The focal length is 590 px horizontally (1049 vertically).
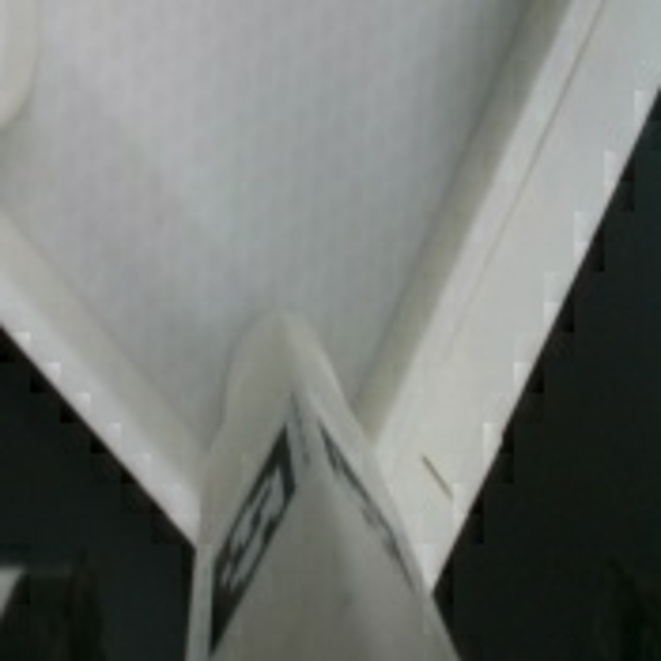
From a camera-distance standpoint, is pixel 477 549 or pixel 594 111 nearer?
pixel 594 111

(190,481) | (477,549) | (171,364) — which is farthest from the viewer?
(477,549)

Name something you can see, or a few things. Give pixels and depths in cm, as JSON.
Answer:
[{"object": "tabletop", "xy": [296, 145], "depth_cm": 17.4}, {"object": "leg", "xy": [315, 523], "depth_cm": 8.2}]

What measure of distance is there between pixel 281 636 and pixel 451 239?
0.349 ft

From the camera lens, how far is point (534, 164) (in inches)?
6.31

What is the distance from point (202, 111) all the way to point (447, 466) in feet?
0.29

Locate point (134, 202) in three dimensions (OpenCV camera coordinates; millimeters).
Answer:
(-56, -21, 168)

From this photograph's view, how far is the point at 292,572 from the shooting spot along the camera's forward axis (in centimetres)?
8.1

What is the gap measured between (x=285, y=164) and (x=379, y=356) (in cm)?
4.3

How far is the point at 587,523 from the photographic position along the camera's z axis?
0.679ft

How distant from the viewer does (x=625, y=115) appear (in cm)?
16.1

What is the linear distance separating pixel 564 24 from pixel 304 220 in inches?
3.00

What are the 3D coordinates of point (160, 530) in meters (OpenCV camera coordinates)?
(-0.052, 0.035, 0.184)

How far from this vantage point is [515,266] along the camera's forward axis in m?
0.16

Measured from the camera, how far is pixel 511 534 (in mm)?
203

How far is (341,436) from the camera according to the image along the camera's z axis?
0.11 m

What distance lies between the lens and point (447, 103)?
0.18 metres

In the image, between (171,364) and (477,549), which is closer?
(171,364)
